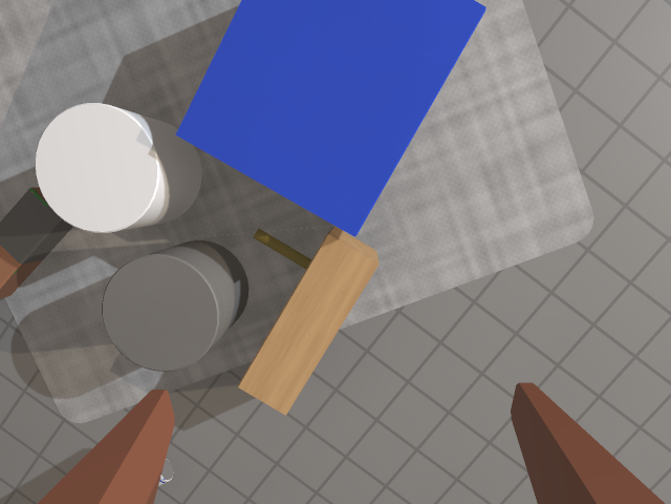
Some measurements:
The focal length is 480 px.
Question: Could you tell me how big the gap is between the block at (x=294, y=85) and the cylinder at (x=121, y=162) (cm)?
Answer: 1

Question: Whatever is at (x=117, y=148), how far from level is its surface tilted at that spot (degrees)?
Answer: 0

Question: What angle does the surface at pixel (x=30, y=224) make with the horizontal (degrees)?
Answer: 0

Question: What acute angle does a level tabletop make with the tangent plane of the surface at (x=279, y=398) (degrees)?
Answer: 0

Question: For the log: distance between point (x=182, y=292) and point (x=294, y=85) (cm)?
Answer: 8

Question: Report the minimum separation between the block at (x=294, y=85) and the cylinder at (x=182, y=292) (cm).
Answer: 4

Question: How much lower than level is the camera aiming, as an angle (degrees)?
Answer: 81

